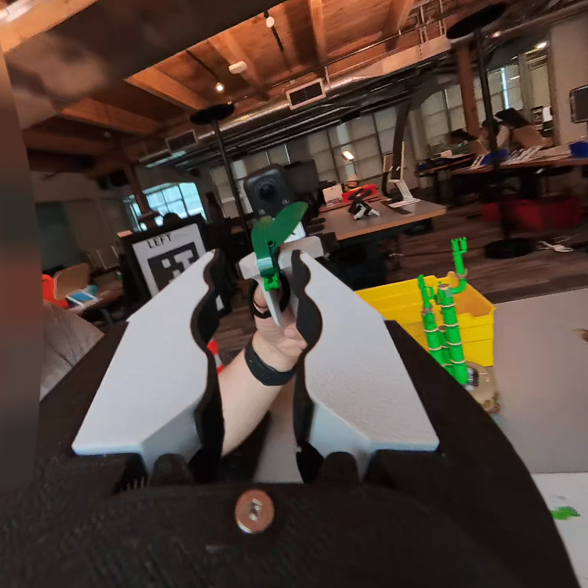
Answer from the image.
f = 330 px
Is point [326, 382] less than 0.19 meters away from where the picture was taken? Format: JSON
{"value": true}
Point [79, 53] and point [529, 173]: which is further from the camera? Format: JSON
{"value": "point [529, 173]"}
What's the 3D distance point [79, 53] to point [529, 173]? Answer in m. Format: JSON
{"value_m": 4.34}
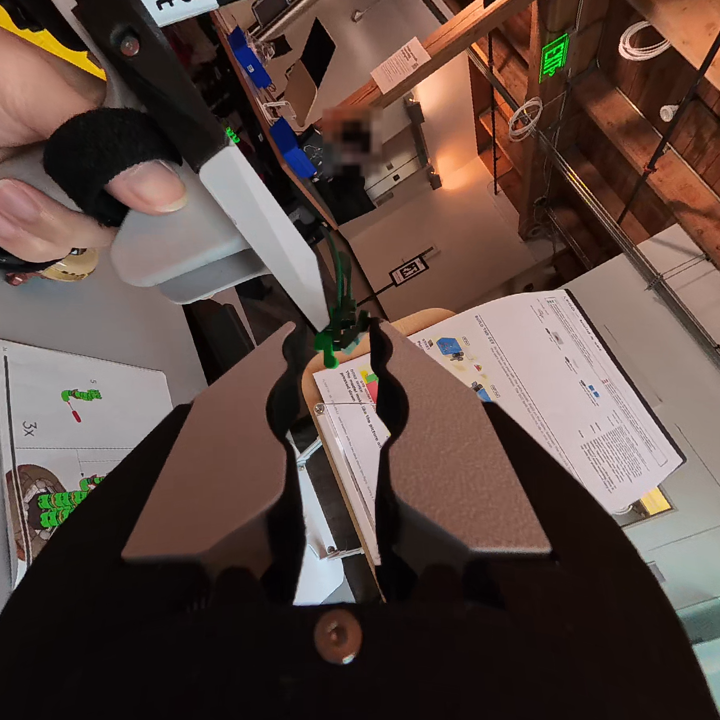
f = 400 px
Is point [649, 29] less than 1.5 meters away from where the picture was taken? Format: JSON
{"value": false}
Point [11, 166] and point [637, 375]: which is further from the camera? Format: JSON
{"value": "point [637, 375]"}
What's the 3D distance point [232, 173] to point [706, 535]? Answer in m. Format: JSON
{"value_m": 5.05}
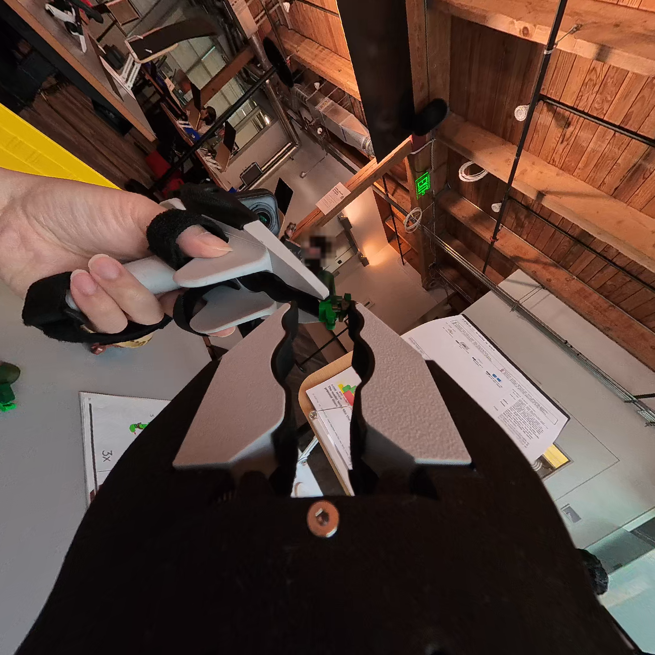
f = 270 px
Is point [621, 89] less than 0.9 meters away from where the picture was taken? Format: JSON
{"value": false}
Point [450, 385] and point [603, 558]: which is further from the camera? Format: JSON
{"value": "point [603, 558]"}
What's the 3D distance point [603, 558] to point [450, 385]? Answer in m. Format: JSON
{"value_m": 4.91}
